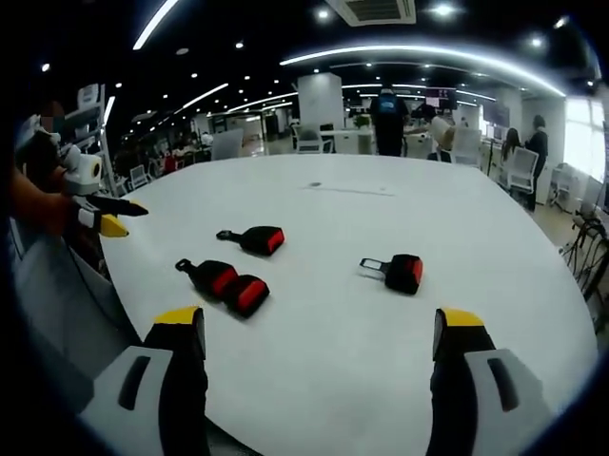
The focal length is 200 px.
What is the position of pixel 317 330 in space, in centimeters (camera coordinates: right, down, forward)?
(0.7, 11.8, 20.1)

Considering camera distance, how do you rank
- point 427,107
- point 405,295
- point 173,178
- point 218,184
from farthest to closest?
point 427,107 → point 173,178 → point 218,184 → point 405,295

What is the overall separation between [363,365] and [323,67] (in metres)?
6.122

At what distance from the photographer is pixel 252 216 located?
0.485m

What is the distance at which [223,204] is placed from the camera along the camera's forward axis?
58.6cm

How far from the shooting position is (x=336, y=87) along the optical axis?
4.575 m

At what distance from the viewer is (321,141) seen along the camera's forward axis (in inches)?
128.10

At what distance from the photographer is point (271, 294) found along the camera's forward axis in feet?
0.838

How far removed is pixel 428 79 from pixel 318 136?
3972mm

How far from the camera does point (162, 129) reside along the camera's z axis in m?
4.403

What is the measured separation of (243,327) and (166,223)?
19.17 inches

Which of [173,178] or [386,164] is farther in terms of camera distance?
[173,178]

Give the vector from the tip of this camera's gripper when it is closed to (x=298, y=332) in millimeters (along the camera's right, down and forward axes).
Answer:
(-18, 59, 75)

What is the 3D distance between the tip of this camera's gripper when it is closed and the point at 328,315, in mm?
105

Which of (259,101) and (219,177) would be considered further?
(259,101)

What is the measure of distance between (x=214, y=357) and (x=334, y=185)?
1.878 feet

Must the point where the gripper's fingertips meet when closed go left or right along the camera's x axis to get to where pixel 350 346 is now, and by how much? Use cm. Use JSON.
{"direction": "right", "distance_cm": 3.7}

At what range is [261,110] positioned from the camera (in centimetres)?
554.0

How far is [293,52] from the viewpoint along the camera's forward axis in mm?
3626

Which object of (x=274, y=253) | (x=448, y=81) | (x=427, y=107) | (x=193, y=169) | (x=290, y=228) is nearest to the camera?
(x=274, y=253)

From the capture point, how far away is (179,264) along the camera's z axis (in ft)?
1.052

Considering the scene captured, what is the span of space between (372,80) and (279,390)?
20.589ft

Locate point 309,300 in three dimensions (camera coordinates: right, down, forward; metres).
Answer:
(-0.002, 0.097, 0.242)

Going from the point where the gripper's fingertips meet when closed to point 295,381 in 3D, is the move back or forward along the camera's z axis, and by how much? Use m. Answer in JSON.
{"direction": "forward", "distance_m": 0.022}

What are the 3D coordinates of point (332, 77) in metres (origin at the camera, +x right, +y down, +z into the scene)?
(0.589, -4.017, 4.439)

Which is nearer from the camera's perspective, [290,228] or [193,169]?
[290,228]

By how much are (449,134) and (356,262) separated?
2.632 metres
